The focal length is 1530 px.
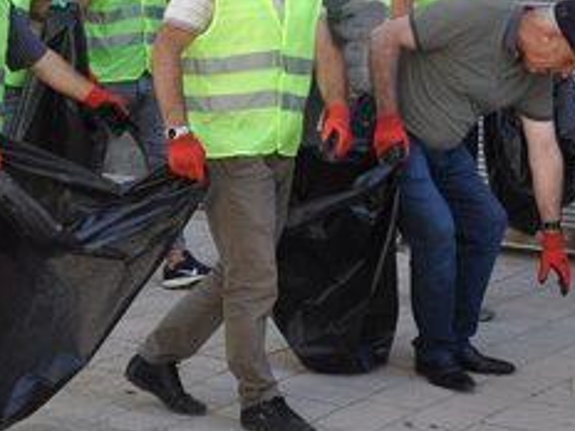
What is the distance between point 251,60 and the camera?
4.57 metres

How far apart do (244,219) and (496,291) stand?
2.59 meters

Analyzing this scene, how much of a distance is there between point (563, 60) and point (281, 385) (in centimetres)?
146

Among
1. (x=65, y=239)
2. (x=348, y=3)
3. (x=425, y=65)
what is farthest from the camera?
(x=348, y=3)

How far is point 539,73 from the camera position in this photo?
525 cm

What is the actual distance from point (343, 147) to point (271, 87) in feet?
1.60

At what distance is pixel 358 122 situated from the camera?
18.0ft

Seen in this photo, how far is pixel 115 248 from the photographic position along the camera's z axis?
4471 millimetres

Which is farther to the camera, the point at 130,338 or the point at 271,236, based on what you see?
the point at 130,338

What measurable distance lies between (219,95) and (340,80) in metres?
0.54

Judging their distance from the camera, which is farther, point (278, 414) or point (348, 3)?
point (348, 3)

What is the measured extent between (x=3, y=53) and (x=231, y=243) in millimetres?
993

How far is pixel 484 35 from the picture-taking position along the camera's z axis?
5245 mm

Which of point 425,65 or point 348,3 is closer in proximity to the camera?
point 425,65

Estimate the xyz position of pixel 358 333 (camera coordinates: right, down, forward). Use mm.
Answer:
(248, 418, 5464)

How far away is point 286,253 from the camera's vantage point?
5354mm

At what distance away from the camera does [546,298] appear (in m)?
6.91

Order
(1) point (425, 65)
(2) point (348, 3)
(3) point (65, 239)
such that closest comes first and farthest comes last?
(3) point (65, 239)
(1) point (425, 65)
(2) point (348, 3)

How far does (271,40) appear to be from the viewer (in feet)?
15.1

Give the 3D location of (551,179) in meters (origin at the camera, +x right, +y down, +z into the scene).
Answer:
(0.90, -0.12, 5.38)

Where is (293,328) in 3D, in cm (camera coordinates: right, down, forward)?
(2, 40, 543)

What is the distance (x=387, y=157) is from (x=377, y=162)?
0.26 feet

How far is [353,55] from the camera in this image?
26.6ft
